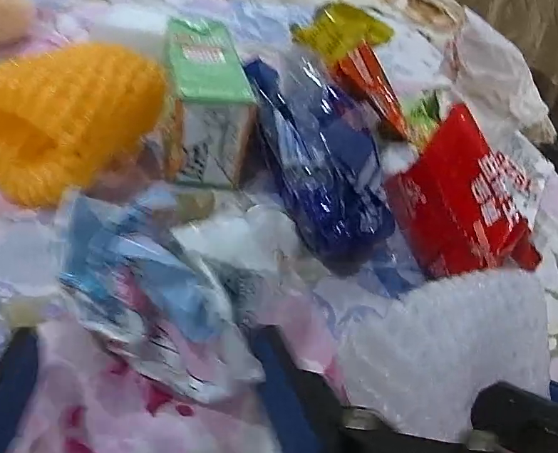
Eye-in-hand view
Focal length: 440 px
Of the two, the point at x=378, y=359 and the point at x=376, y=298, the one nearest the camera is the point at x=378, y=359.
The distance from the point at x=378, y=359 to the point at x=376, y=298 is 3 in.
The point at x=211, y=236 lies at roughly 5 in from the camera.
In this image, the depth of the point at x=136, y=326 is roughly 5 in.
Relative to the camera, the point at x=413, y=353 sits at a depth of 4 in.
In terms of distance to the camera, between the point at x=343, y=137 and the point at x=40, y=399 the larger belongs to the point at x=343, y=137.
